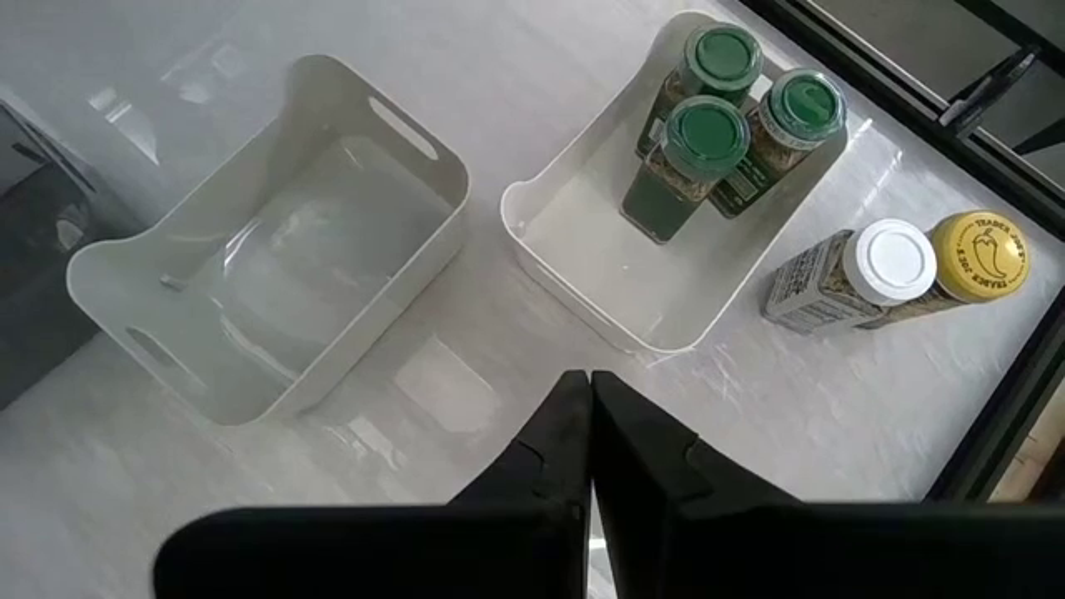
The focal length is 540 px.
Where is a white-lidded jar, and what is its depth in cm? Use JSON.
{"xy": [857, 275], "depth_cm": 28.2}
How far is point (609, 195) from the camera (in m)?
0.392
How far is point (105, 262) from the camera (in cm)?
29.7
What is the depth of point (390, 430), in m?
0.352
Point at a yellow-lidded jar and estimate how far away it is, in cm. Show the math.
Location: (974, 257)
Opposite edges: (931, 233), (948, 308)
Span in the image = √((948 − 931)² + (308 − 233)²) = 77 px
Real span ≈ 4.4 cm
Depth = focal length × real span ÷ span in the image = 540 × 4.4 ÷ 77 = 30.9 cm
